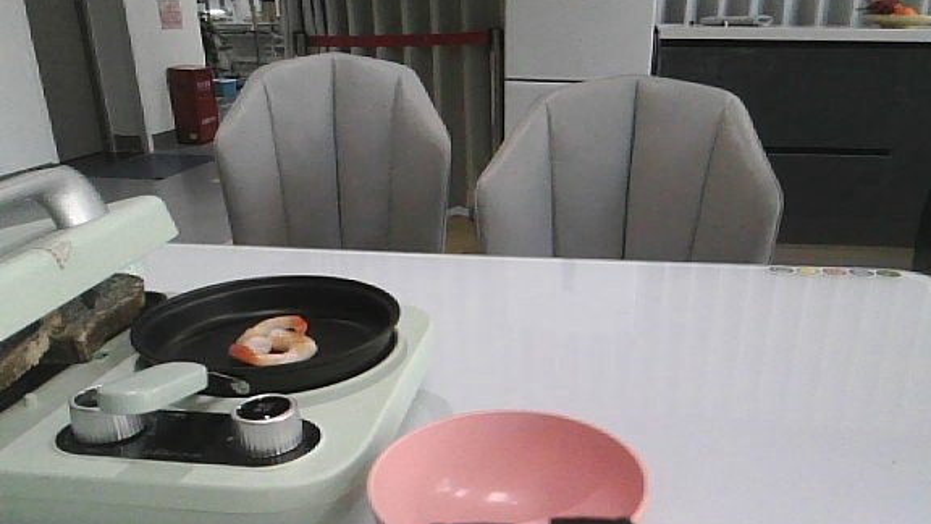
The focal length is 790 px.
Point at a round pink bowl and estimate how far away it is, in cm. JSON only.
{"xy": [519, 468], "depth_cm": 40.0}
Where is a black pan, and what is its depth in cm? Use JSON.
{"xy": [353, 317], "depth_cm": 56.3}
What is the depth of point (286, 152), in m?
1.741
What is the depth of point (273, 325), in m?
0.522
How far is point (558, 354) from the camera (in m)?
0.655
